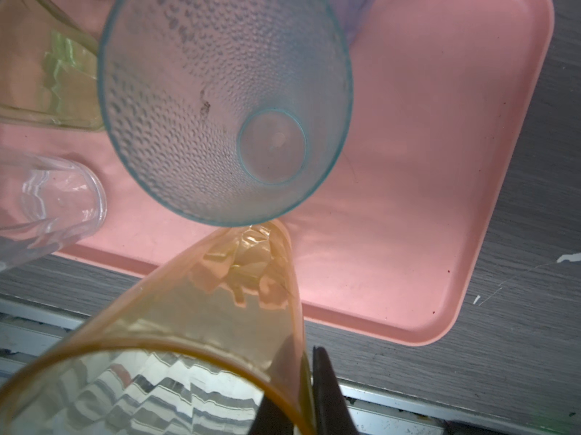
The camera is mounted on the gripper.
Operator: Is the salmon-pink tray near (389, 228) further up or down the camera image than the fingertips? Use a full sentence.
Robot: In the camera image, the salmon-pink tray near (389, 228) appears further up.
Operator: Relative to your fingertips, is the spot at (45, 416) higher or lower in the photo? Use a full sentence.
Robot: The spot at (45, 416) is lower in the photo.
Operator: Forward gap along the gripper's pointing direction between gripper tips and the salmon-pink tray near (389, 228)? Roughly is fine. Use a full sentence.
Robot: The salmon-pink tray lies ahead of the gripper tips, along the gripper axis, by 0.11 meters.
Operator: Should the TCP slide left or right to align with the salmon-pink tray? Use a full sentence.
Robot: The salmon-pink tray lies to the gripper's right.
